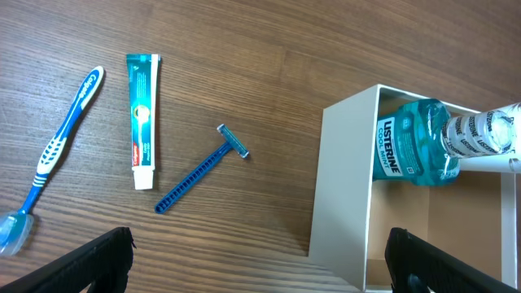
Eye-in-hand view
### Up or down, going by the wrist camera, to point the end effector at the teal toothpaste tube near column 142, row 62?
up

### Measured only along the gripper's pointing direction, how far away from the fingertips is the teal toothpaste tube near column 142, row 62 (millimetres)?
217

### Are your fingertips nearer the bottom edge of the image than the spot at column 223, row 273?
no

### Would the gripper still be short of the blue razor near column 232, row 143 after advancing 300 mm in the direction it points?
no

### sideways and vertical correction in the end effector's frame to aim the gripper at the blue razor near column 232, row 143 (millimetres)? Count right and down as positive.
[-31, 52]

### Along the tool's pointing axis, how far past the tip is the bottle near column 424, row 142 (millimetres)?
128

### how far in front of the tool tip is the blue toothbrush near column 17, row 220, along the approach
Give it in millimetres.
106

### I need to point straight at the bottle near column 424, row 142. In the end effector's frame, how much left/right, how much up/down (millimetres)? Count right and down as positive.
[137, 20]

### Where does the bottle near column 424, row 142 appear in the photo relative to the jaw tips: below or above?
above

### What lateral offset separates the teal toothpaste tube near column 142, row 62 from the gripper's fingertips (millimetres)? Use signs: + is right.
-125

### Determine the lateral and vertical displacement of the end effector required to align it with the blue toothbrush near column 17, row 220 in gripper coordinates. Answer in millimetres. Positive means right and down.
[-212, 87]

